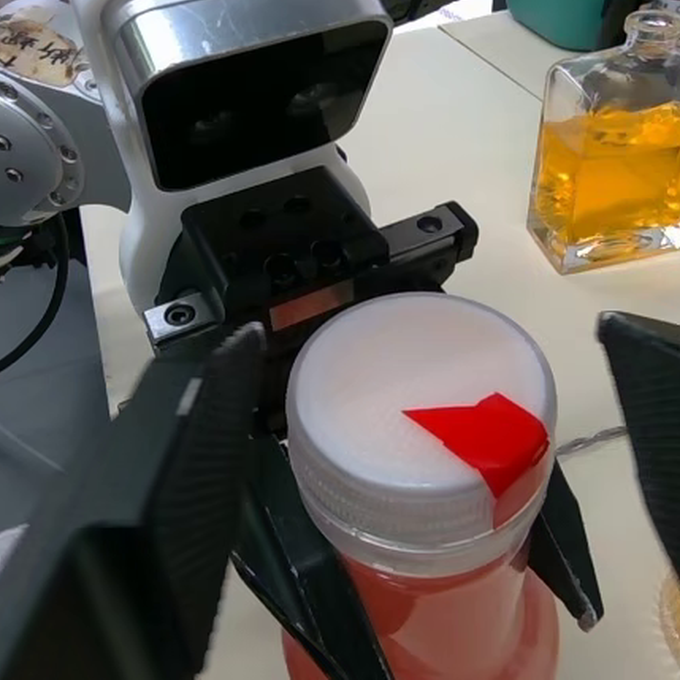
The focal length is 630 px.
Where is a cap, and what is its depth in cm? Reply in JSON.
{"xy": [419, 409], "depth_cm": 8.2}
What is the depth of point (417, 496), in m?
0.073
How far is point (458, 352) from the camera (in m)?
0.087
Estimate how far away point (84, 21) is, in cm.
8.9
